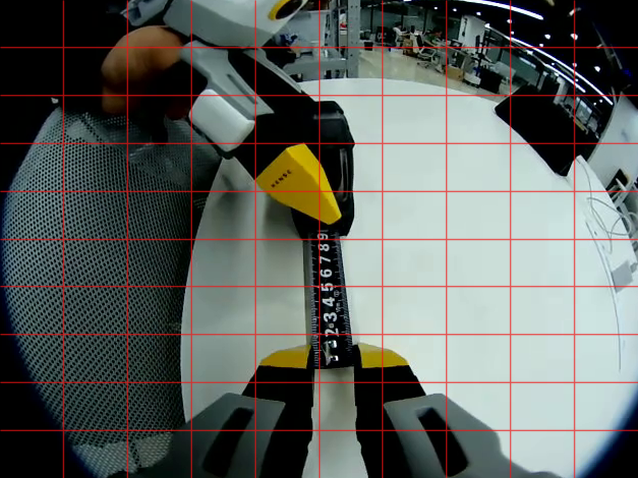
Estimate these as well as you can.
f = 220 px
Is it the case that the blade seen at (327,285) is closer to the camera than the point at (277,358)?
no
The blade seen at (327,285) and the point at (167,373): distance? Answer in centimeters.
The straight-line distance between the blade seen at (327,285) and the point at (167,373) is 15.9 centimetres.
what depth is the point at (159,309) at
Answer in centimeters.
Relative to the camera, the point at (159,309) sits at a depth of 14.4 centimetres.
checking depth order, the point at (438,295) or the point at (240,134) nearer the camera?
Of the two, the point at (438,295) and the point at (240,134), the one nearest the camera is the point at (240,134).
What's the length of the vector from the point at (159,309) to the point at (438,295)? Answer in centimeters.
distance from the point at (159,309) to the point at (438,295) is roughly 22.6 centimetres
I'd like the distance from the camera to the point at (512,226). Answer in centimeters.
The point at (512,226) is at a depth of 15.6 centimetres.
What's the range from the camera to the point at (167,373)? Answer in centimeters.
The camera is separated from the point at (167,373) by 12.2 centimetres.
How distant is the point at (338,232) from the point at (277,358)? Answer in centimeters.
The direct distance between the point at (277,358) and the point at (338,232) works out to 9.7 centimetres.
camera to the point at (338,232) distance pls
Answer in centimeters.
In camera coordinates, the point at (338,232) has a depth of 15.6 centimetres.
